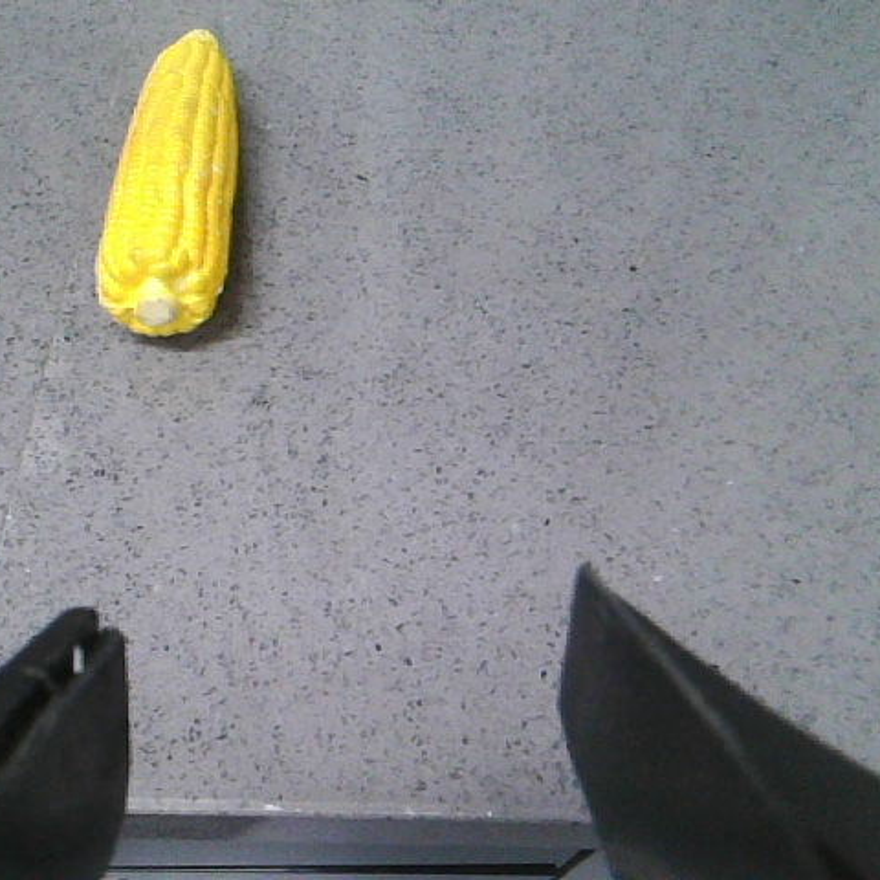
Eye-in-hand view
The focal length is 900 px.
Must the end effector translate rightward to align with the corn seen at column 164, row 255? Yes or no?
No.

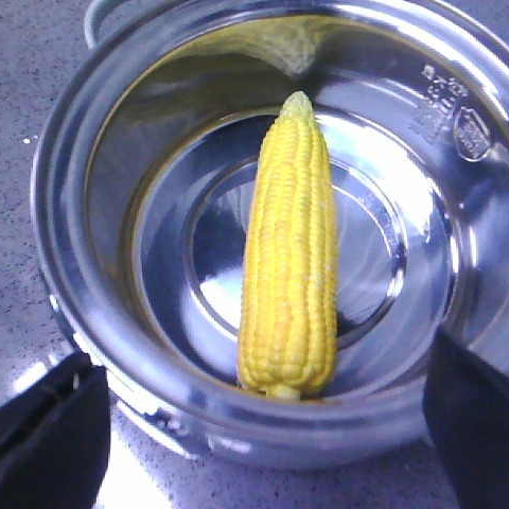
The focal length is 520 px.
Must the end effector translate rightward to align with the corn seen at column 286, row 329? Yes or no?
Yes.

